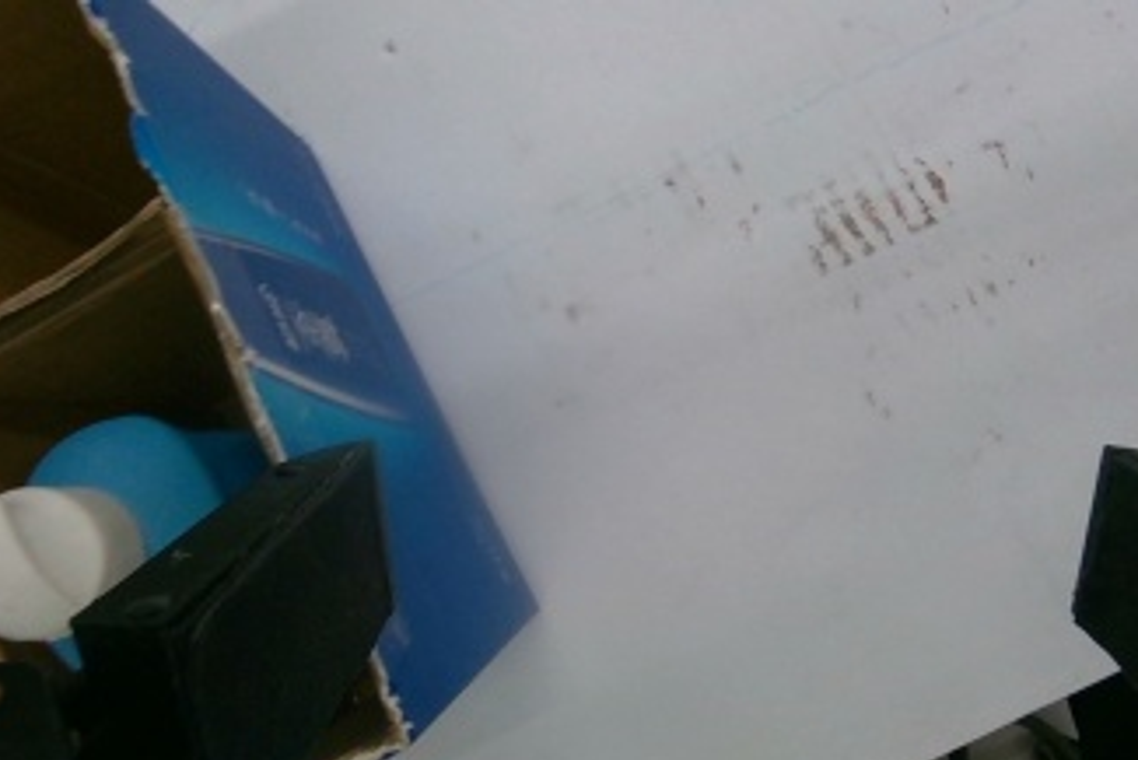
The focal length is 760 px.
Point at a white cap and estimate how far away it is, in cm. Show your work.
Location: (40, 544)
Edge pixels: (38, 488), (38, 639)
Size in pixels = 639 − 488 = 151 px
Actual size ≈ 3.2 cm
Distance from the camera = focal length × actual size / size in pixels = 760 × 3.2 / 151 = 16.1 cm
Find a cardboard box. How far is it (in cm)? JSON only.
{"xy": [176, 302], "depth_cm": 23.9}
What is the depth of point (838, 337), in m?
0.355
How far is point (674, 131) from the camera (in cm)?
35.8
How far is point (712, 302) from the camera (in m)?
0.356
